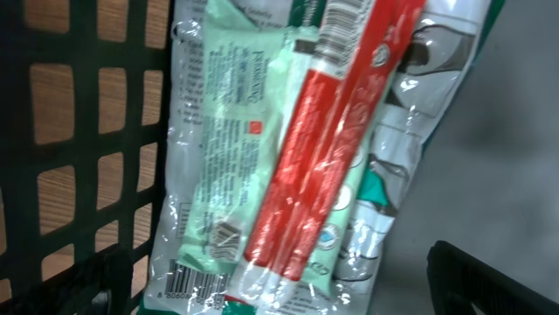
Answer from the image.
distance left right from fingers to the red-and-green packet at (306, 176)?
right by 0.4 in
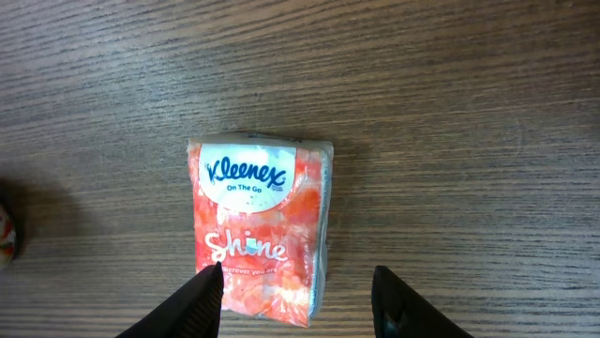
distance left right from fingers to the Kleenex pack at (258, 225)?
left by 0.6 in
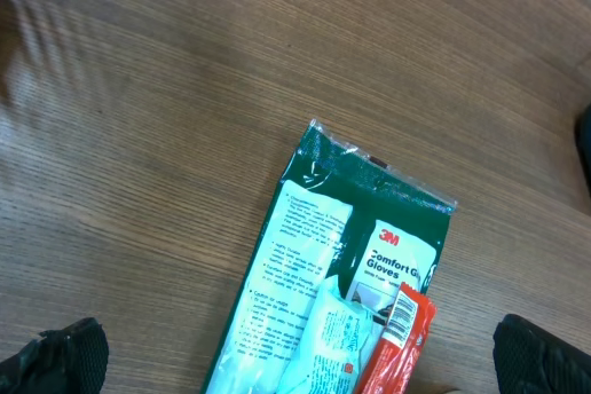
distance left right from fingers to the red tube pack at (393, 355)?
right by 2.2 in
